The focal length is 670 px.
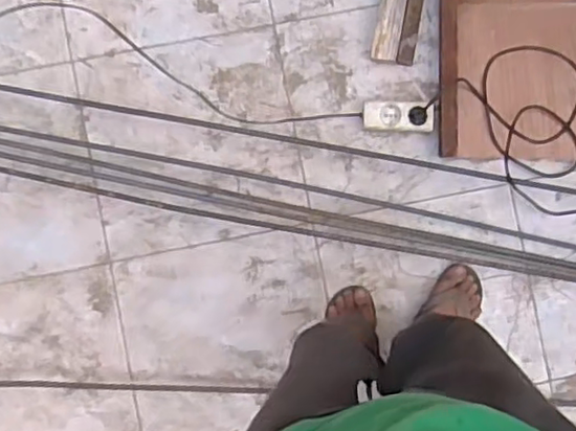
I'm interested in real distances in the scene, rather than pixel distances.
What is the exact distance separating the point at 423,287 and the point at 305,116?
0.41 meters

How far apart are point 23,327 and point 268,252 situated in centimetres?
50.0

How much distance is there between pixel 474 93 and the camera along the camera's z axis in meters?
1.29

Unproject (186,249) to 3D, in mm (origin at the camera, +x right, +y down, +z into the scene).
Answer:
(-194, 65, 1389)

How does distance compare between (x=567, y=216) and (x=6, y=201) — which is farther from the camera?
(x=6, y=201)

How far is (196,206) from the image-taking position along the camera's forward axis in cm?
137.5

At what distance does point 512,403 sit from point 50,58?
3.751 ft

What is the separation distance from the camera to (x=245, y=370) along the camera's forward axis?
1.40 metres

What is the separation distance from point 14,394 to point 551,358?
1057mm

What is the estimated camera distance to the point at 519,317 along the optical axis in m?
1.31

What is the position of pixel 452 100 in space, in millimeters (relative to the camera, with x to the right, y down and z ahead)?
(322, -225, 1279)

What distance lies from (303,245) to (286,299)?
114 mm

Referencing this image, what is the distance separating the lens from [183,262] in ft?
4.58

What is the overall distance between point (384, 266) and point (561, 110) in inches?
18.70

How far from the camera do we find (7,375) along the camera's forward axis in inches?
56.92

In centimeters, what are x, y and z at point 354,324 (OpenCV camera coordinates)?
(13.1, 21.0, 131.4)

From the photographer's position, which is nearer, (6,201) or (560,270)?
(560,270)

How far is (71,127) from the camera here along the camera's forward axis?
4.625 feet

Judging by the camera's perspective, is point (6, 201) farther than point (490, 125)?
Yes

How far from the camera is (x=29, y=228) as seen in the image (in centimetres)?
144.0

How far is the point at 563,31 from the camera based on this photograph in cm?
128.1
